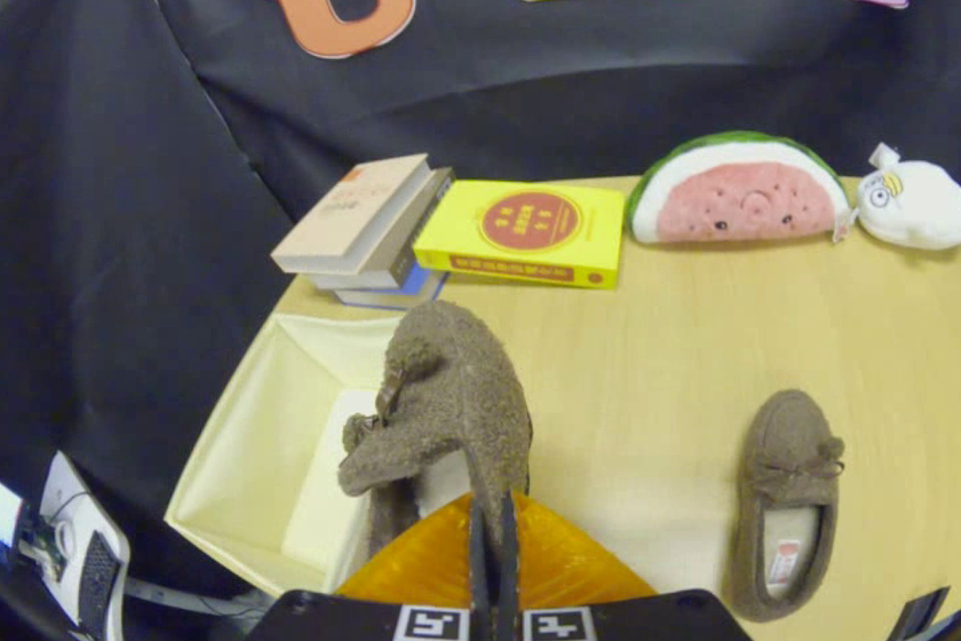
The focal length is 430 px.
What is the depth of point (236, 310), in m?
0.949
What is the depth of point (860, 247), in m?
0.453
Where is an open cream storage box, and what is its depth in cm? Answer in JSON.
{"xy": [247, 457], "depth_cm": 33.0}
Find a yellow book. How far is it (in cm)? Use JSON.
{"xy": [526, 233], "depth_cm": 54.3}
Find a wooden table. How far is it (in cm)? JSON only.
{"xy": [660, 375], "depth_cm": 41.2}
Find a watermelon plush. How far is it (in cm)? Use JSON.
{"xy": [737, 190], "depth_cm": 44.7}
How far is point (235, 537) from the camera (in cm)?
28.0
